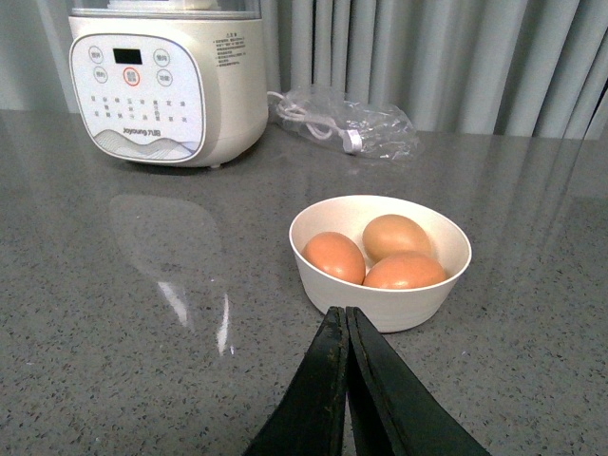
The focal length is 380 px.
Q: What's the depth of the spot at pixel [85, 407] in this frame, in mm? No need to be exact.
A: 192 millimetres.
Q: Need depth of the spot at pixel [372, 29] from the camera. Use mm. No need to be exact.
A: 572 millimetres.
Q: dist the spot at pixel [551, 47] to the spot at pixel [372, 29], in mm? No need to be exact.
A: 268 millimetres.
